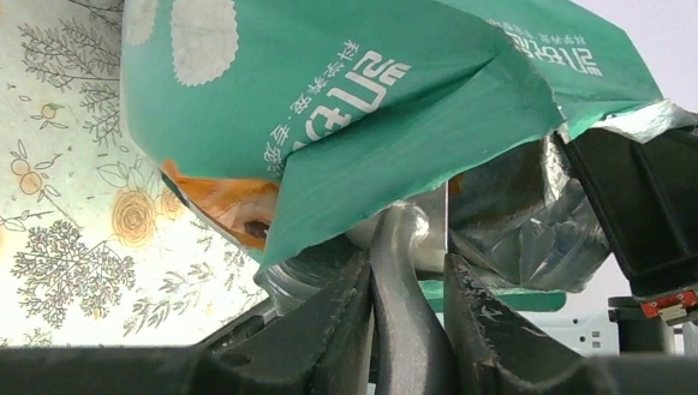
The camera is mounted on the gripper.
As for pixel (236, 179) and pixel (374, 252), the farther away is pixel (236, 179).
In camera coordinates, pixel (148, 88) has a depth of 18.7cm.
Looking through the camera, pixel (626, 114) is about 15.9cm away.
Pixel (96, 195) sits 34.0cm from the camera.
From the viewpoint of this photo, pixel (318, 216) is 13.4cm away.
The camera sees pixel (280, 85) at a depth of 15.8cm.
